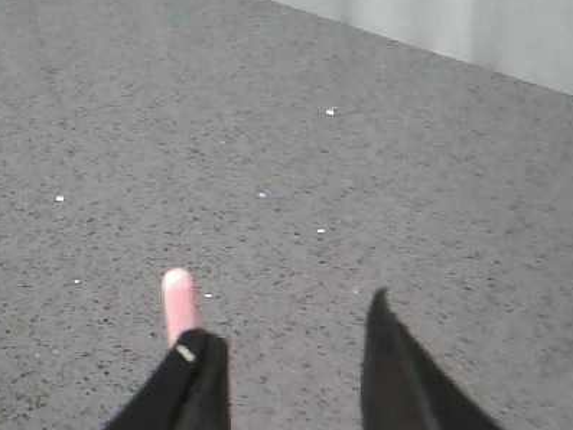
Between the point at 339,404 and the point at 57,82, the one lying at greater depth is the point at 57,82.
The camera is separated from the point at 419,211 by 49.5 cm.
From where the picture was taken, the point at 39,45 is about 69.1 cm away.
